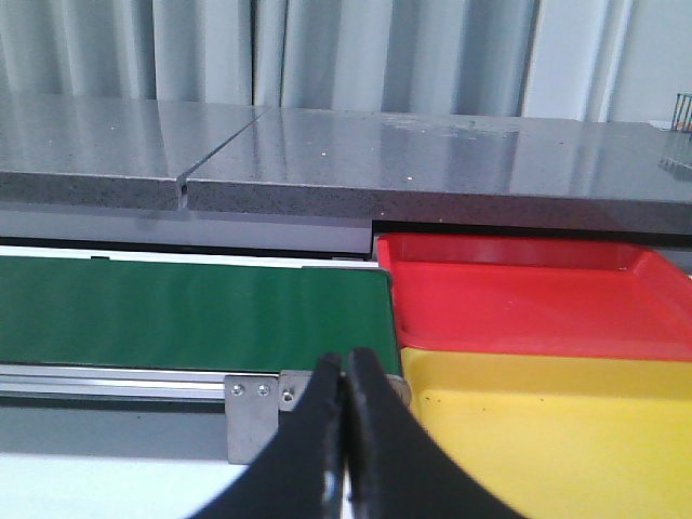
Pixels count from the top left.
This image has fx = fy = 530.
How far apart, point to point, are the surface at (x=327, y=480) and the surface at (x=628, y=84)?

The direct distance between the surface at (x=327, y=480) and the surface at (x=628, y=84) works out to 132.0 cm.

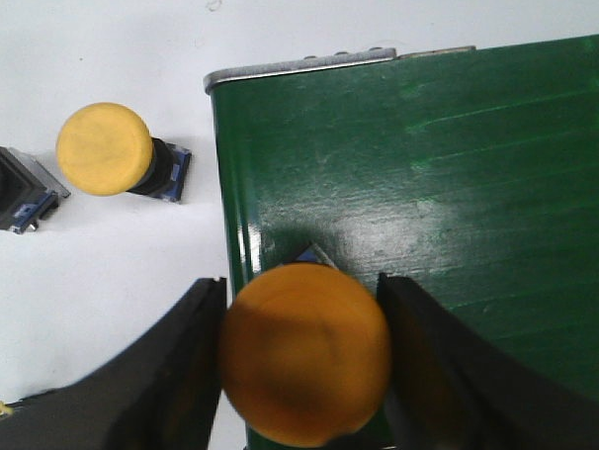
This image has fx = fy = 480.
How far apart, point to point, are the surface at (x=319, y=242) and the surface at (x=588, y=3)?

The direct distance between the surface at (x=319, y=242) and the surface at (x=588, y=3) works out to 21.4 cm.

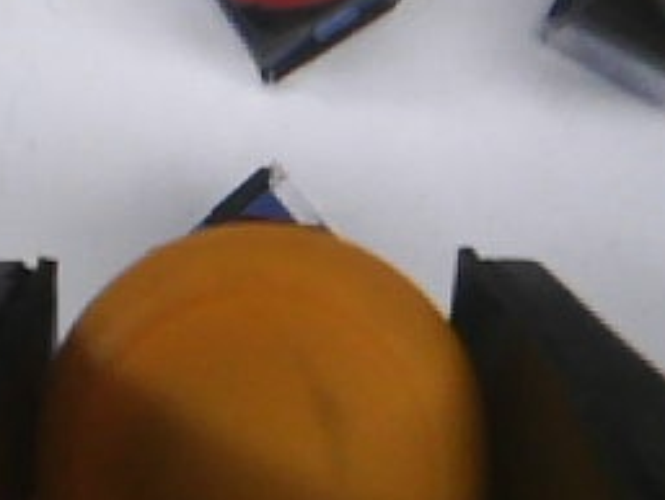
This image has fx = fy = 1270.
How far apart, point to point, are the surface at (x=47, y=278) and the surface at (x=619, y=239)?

The direct distance between the surface at (x=47, y=278) and the surface at (x=619, y=239) works out to 14.7 cm.

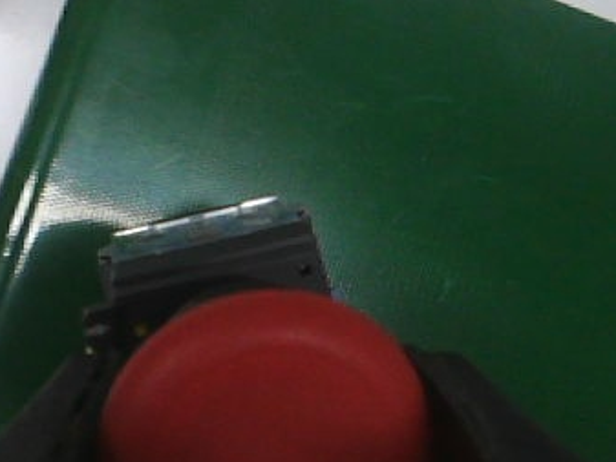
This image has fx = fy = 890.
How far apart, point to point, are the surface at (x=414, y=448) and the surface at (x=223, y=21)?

The direct distance between the surface at (x=414, y=448) and the surface at (x=223, y=21) works out to 13.1 cm.

